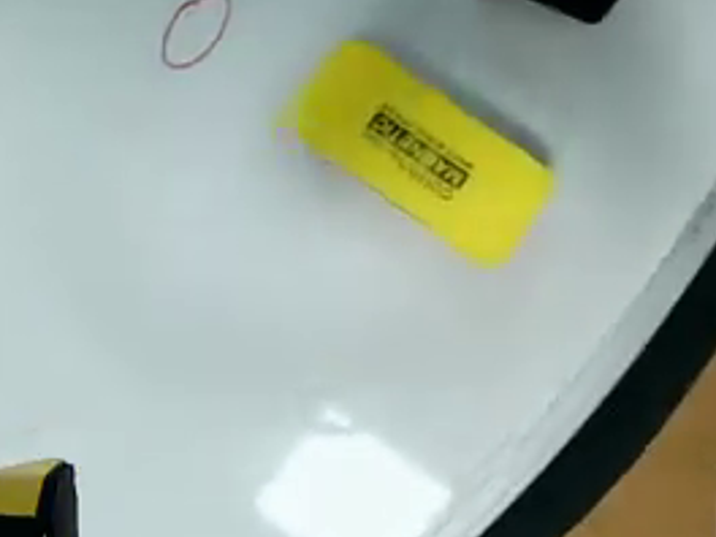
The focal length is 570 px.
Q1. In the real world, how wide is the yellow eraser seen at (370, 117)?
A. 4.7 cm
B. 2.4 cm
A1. A

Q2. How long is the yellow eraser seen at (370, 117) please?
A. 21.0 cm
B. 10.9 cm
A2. B

